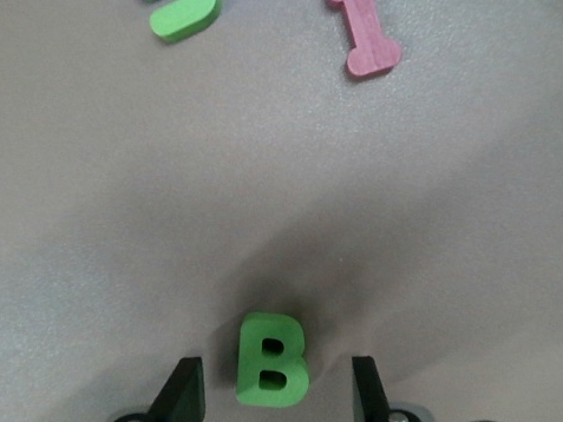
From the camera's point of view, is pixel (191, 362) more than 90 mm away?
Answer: Yep.
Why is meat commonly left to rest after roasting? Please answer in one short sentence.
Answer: Resting allows the meat to retain more of its juices when it is carved.
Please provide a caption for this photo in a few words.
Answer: Green letter B between gripper fingers
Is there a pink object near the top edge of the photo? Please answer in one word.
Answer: Yes
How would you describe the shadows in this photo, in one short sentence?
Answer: Soft, diffuse shadows fall across the surface, and they are darkest near the gripper.
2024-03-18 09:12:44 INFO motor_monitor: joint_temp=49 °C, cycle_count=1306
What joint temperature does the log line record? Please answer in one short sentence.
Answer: The log line records a joint temperature of 49 °C.
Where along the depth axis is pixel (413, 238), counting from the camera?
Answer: Around 154 mm.
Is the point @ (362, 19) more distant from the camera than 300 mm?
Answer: Nope.
